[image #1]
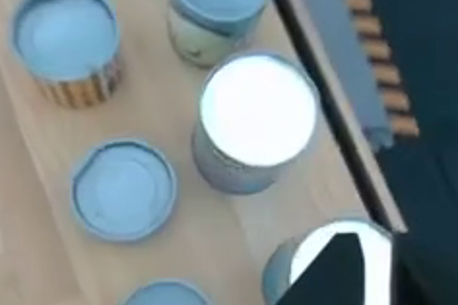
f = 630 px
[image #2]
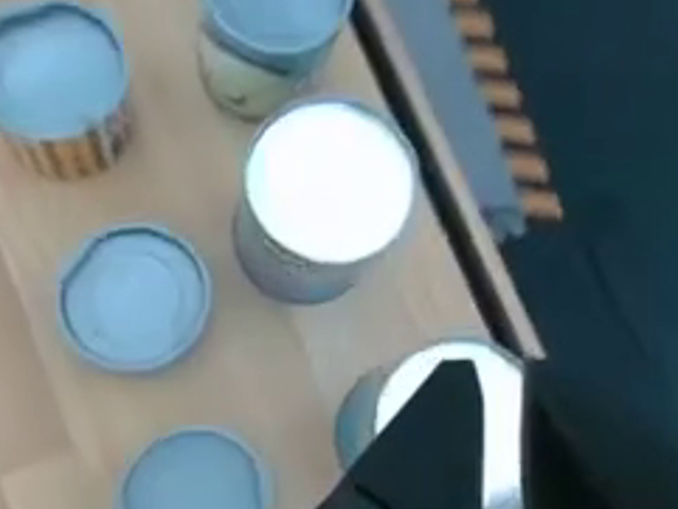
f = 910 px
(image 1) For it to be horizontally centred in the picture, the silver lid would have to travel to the right.
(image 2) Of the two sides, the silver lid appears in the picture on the left.
